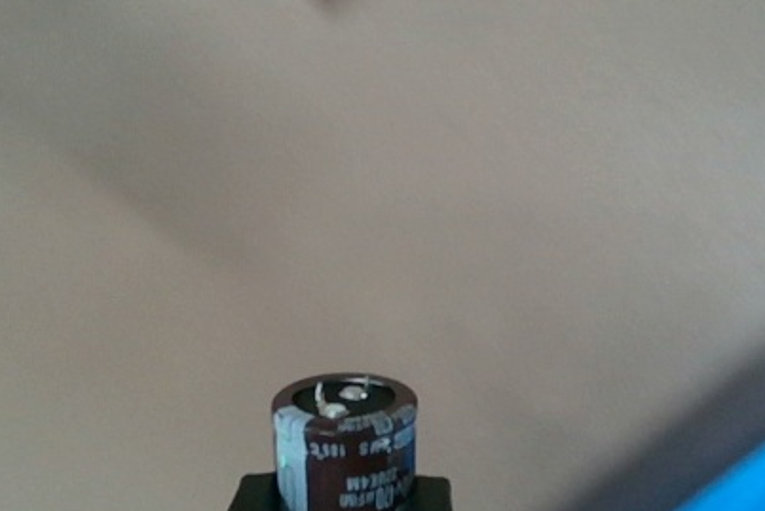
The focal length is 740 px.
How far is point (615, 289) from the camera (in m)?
0.29
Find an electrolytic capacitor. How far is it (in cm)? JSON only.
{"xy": [348, 498], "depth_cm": 14.5}
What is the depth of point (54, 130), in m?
0.30
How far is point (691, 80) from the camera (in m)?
0.27
